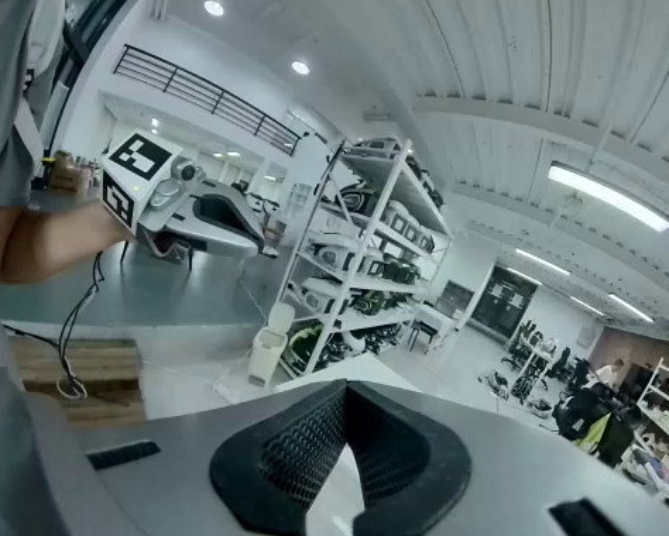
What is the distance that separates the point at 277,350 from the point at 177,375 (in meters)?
0.757

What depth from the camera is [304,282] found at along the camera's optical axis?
1.711m

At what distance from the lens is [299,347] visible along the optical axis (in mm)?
1630

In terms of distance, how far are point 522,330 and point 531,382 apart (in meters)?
2.455

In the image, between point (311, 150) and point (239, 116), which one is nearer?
point (239, 116)

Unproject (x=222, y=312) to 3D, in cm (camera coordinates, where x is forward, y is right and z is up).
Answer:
(175.1, -99.3, -38.5)

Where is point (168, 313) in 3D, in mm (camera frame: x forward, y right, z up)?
(1394, -1273, -338)

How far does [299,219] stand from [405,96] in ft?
16.461

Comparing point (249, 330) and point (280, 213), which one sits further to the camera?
point (280, 213)

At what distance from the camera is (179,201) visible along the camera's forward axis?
0.669 ft

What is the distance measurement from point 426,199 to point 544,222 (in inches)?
91.72

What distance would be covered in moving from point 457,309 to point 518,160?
4.584 meters

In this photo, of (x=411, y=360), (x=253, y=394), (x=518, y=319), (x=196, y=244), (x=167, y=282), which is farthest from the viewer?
(x=518, y=319)

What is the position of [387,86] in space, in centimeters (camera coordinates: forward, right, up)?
(164.0, 47.4, 172.7)

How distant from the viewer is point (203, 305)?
172.4 centimetres

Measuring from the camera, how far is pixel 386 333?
2.716 m

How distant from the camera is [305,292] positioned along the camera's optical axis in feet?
5.360

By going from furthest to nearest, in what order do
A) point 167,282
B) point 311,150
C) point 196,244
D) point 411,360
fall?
point 311,150, point 411,360, point 167,282, point 196,244

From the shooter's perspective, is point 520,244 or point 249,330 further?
point 520,244

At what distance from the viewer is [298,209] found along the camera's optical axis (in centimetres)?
649.4

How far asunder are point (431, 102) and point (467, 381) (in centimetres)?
381.0

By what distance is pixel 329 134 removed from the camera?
21.969 feet

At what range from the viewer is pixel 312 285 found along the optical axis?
159.7cm
